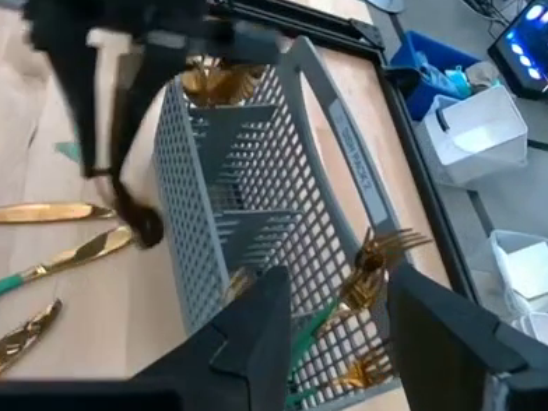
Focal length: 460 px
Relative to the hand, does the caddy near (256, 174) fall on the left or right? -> left
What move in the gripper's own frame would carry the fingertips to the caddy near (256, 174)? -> left 5.1 cm, then down 7.0 cm, then forward 34.5 cm
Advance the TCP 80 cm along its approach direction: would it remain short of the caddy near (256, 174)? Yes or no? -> no
